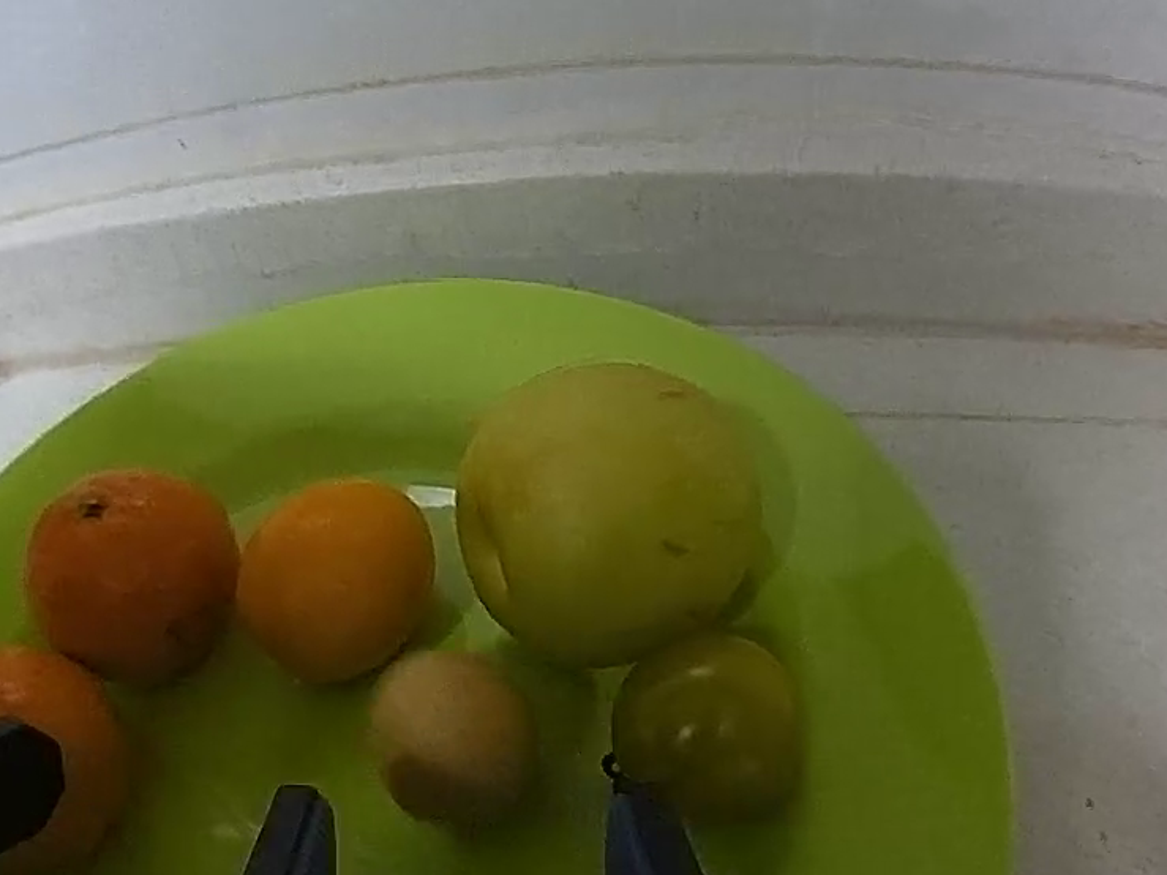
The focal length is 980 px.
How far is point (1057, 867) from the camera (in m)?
0.135
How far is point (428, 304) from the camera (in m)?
0.214
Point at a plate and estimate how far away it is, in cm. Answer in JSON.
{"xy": [899, 728], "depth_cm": 13.9}
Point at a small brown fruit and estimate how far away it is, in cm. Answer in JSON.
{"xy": [457, 736], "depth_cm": 14.3}
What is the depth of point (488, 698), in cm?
14.6
